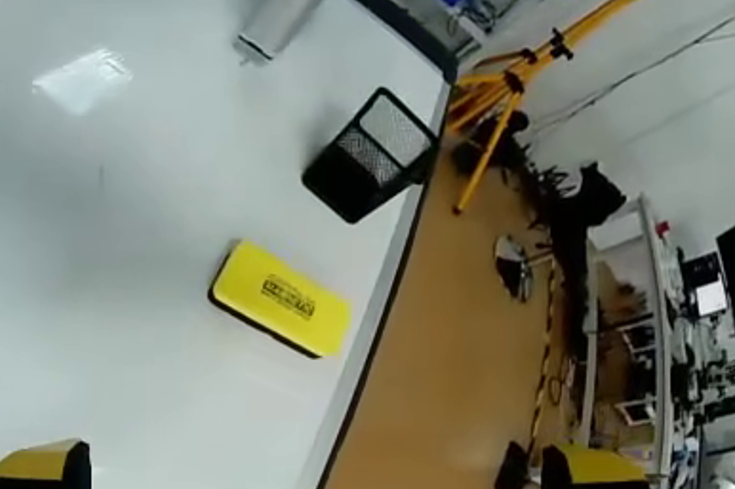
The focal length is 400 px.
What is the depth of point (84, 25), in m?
0.306
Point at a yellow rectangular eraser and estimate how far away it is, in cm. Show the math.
Position in the image: (258, 288)
Edges: (223, 268), (343, 335)
Span in pixels = sqrt((343 - 223)**2 + (335 - 268)**2) = 137 px
Real span ~ 10.8 cm
Depth = focal length * real span / span in pixels = 400 * 10.8 / 137 = 31.5 cm
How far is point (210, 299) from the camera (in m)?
0.301
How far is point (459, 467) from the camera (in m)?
1.419
